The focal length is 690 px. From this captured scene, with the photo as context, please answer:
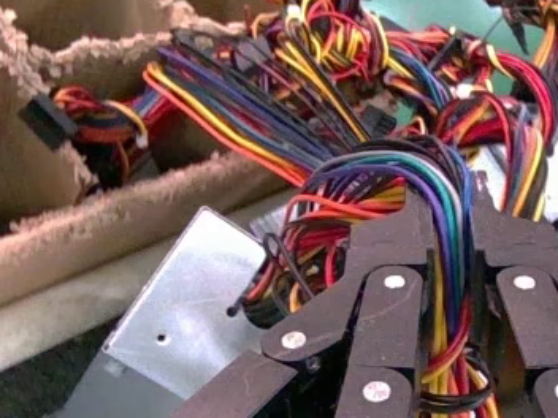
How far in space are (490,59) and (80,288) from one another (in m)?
0.284

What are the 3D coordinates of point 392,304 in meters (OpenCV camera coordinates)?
(0.018, 0.015, 0.109)

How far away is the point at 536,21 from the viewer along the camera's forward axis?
0.483 meters

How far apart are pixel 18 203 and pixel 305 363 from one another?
365mm

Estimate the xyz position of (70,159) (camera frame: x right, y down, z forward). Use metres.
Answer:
(-0.093, -0.023, 0.337)

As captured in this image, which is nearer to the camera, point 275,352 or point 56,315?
point 275,352

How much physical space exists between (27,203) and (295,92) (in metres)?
0.187

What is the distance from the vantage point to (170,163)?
40.3 cm

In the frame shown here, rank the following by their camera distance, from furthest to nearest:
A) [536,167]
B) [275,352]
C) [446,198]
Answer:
[536,167] > [446,198] > [275,352]

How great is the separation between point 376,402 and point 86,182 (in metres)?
0.270

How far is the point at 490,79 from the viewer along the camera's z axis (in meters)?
0.439

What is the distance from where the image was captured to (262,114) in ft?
0.957

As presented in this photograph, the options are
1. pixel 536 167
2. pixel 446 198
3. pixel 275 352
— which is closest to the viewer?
pixel 275 352

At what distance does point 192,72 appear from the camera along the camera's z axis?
0.965ft

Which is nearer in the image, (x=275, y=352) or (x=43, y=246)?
(x=275, y=352)

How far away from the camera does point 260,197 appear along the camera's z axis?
413 millimetres

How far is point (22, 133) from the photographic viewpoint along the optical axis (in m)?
0.379

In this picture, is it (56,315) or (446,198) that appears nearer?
(446,198)

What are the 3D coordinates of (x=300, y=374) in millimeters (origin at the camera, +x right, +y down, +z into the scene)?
(3, 23, 99)

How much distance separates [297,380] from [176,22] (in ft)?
1.136

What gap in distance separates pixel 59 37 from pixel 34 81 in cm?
14.4

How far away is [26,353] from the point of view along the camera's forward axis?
34.7 centimetres

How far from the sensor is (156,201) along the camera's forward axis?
33.1cm
